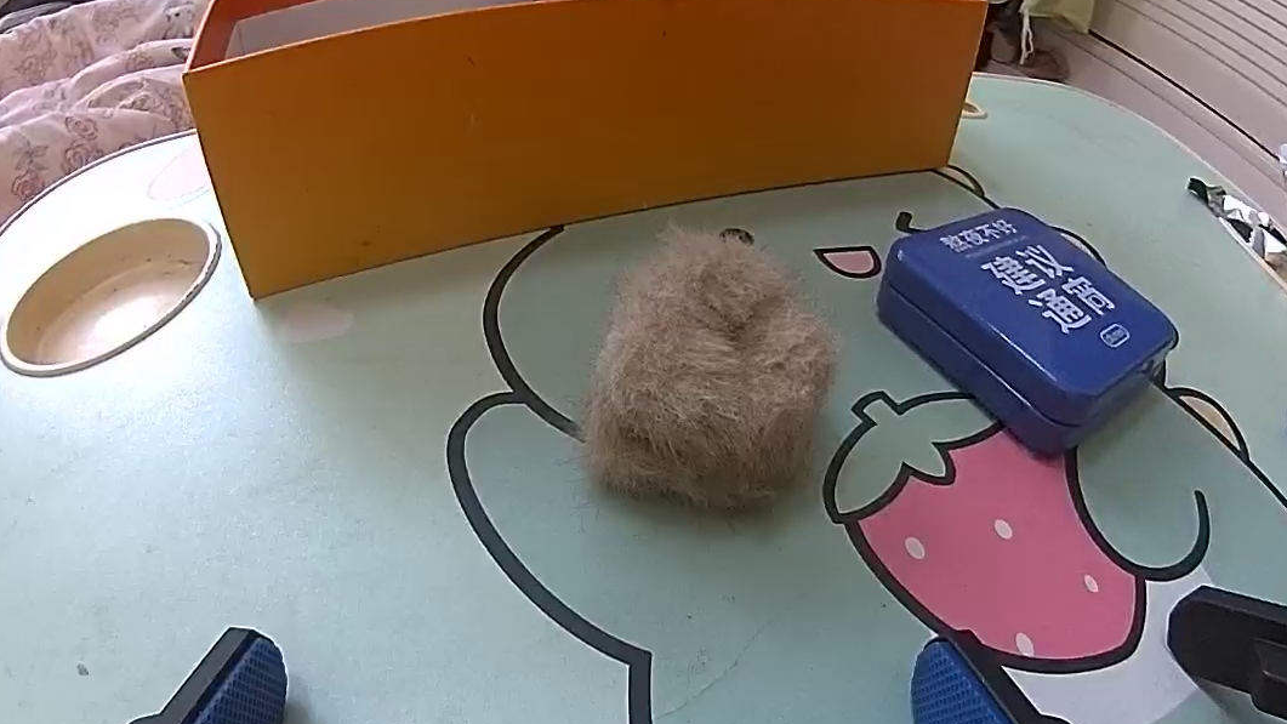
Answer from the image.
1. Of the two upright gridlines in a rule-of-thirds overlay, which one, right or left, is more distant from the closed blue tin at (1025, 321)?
left
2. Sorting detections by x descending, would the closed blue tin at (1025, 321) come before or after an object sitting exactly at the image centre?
before
